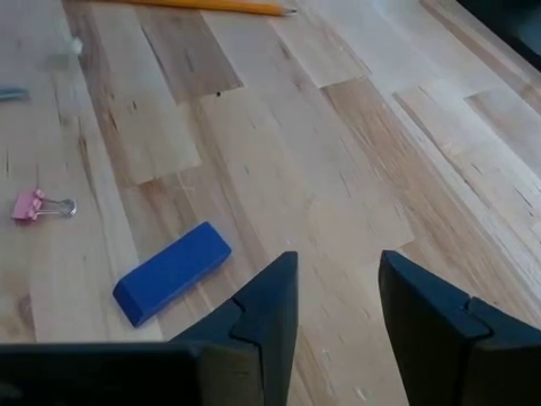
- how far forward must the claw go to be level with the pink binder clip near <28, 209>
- 6.1 centimeters
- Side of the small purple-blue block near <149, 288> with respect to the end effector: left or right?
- Left
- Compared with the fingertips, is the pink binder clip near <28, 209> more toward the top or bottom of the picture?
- Top
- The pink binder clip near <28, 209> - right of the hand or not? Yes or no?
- No
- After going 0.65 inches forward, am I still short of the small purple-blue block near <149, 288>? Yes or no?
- Yes
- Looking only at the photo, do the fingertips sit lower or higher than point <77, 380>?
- Higher
